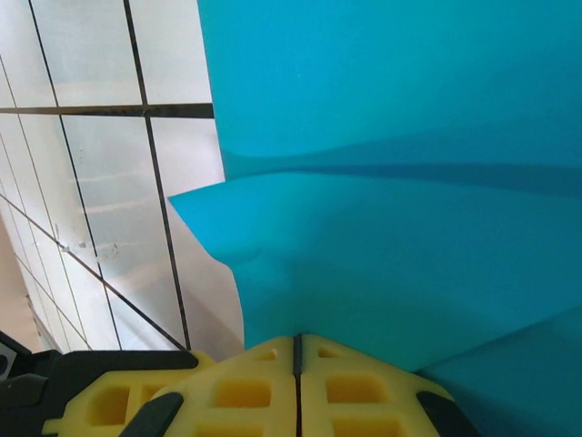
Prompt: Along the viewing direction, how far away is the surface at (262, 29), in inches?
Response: Depth: 2.9 inches.

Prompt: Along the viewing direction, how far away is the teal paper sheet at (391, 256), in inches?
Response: Depth: 2.7 inches.

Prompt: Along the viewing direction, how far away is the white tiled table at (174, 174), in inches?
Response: Depth: 4.7 inches.

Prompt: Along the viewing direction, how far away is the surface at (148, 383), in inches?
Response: Depth: 4.0 inches.

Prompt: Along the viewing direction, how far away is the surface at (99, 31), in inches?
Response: Depth: 5.0 inches.

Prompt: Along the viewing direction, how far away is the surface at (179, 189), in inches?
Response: Depth: 4.7 inches.

